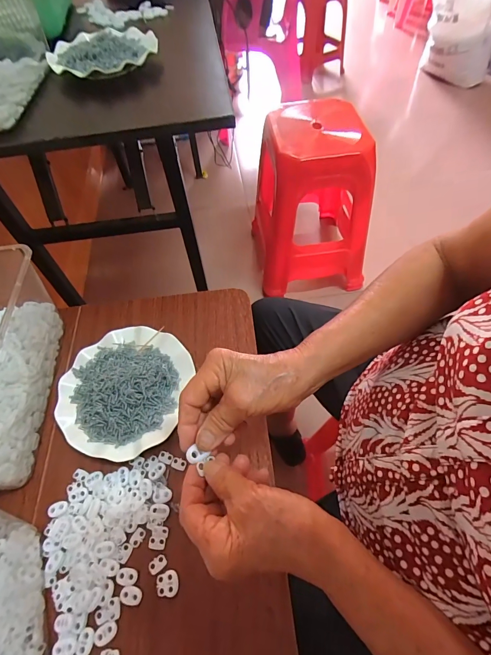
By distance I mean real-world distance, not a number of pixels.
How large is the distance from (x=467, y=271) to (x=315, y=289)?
0.929 metres

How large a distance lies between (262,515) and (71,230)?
0.734 metres

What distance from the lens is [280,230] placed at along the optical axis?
1.020 m

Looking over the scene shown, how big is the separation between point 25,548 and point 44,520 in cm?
3.1

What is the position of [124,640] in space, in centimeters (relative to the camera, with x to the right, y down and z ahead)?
(-11.9, 31.0, 33.6)

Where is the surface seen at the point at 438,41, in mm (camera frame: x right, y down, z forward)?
(1054, -1561, 1857)

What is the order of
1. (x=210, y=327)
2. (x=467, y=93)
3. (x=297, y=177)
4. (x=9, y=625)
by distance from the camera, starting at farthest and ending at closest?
(x=467, y=93) > (x=297, y=177) > (x=210, y=327) > (x=9, y=625)

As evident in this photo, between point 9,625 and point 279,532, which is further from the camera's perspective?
point 9,625

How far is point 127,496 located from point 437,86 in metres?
2.713

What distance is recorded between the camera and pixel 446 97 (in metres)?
2.078

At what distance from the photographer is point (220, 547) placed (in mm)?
220

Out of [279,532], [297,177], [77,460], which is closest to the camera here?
[279,532]

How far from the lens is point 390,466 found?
0.916ft

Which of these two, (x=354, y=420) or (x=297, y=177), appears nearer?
(x=354, y=420)

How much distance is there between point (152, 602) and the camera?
13.78 inches

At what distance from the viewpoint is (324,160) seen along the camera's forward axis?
0.876 meters

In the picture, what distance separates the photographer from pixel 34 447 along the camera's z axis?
1.449ft

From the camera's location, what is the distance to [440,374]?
254mm

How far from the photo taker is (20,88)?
1.757ft

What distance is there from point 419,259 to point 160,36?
2.098 ft

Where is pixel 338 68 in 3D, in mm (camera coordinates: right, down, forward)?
(614, -1703, 2233)

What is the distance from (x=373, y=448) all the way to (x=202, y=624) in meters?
0.248

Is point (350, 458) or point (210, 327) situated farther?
point (210, 327)
